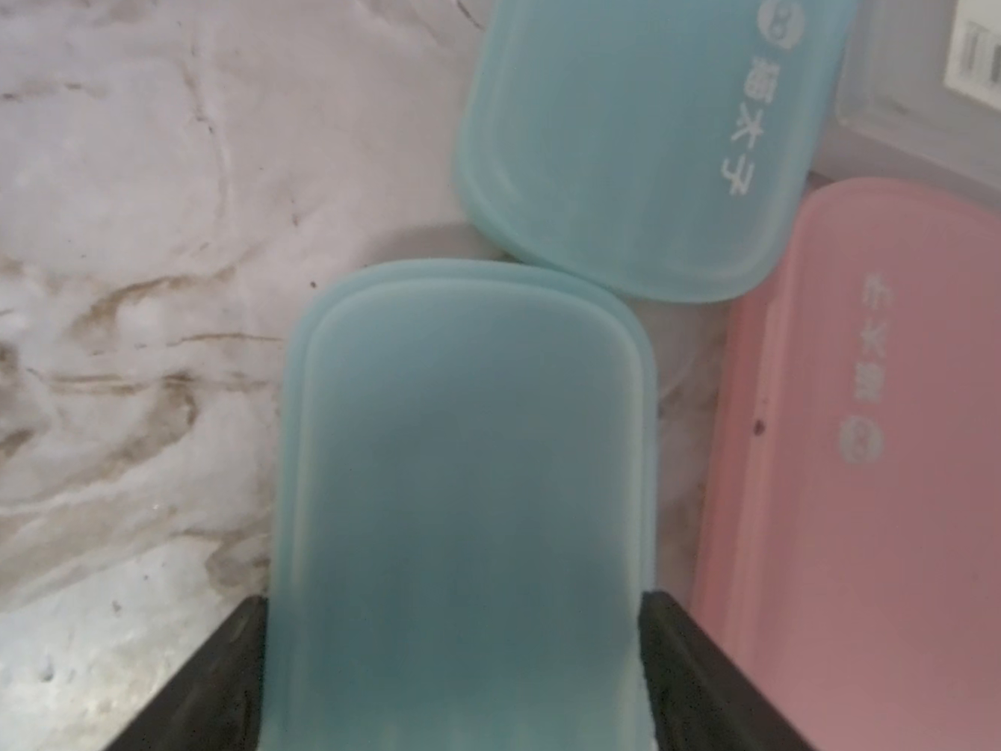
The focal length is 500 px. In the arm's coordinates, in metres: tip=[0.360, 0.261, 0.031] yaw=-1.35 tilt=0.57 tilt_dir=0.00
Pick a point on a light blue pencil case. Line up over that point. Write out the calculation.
Light blue pencil case: at (665, 40)
Going straight down, the gripper lands at: (461, 622)
Error right in the image ≈ 0.039 m
Error up in the image ≈ 0.106 m
Image right, in the arm's axes = (cos(yaw), sin(yaw)) = (cos(-1.35), sin(-1.35)) = (0.219, -0.976)
Image up, in the arm's axes = (-sin(yaw), cos(yaw)) = (0.976, 0.219)
Move = error right * image right + error up * image up = 0.039 * (0.219, -0.976) + 0.106 * (0.976, 0.219) = (0.112, -0.015) m
Goal = tip + move = (0.360, 0.261) + (0.112, -0.015) = (0.472, 0.246) m
Distance to move = sqrt(0.112^2 + (-0.015)^2) = 0.113 m
Lined up before moving (within 0.02 m)? 0.113 >= 0.02, so no
